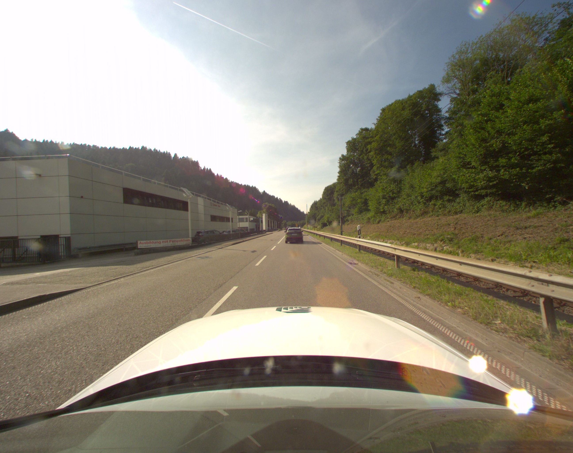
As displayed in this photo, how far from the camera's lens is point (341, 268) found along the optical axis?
7.80 meters

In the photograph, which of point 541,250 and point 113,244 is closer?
point 541,250

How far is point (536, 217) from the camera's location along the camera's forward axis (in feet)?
37.9

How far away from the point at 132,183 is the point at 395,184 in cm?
3309

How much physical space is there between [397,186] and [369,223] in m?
9.56

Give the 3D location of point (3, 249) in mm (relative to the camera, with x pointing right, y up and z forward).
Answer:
(-20365, -1690, 15197)

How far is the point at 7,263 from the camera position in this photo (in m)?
14.2

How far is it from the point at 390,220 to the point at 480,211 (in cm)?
1521

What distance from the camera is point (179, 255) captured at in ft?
38.4

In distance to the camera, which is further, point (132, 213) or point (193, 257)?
point (132, 213)

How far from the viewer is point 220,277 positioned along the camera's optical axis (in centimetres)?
661

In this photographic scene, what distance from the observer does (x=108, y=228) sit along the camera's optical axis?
18322 millimetres

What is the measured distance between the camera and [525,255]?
967cm

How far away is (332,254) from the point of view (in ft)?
37.4

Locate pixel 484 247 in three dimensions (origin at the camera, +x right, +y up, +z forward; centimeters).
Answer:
(1053, -121, 1164)

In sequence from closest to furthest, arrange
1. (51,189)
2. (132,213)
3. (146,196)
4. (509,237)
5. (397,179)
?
(509,237), (51,189), (132,213), (146,196), (397,179)

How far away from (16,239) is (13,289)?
1333 centimetres

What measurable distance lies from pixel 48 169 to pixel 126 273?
50.1 feet

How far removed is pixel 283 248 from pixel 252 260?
560 centimetres

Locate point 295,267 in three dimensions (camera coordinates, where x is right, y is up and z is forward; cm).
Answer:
(17, -158, 817)

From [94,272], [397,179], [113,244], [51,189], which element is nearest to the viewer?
[94,272]

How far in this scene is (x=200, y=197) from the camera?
3818 centimetres

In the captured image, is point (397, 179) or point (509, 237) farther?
point (397, 179)
